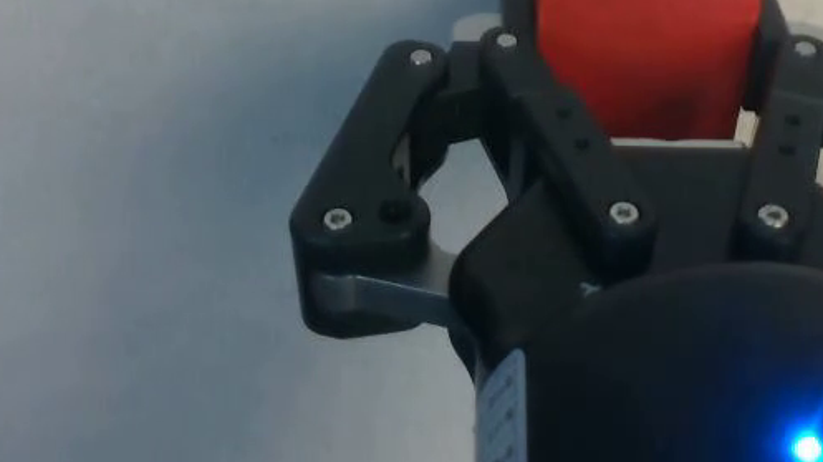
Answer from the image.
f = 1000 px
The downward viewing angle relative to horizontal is 52°.
